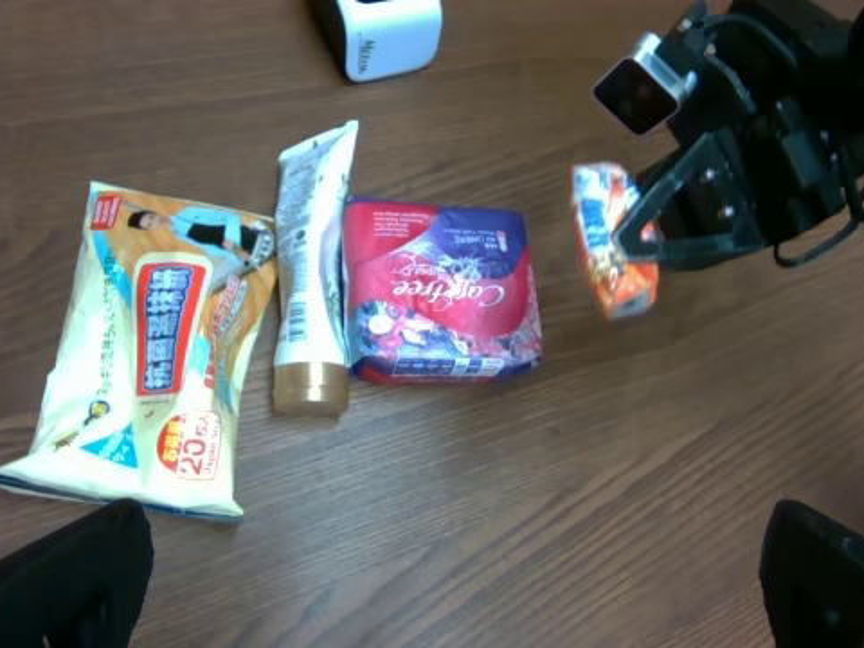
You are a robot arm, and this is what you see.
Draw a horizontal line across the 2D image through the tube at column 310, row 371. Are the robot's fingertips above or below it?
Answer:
Below.
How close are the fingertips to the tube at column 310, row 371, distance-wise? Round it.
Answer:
Approximately 11 in.
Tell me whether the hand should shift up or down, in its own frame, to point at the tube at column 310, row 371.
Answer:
Down.
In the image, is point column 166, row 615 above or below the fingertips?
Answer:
Below.
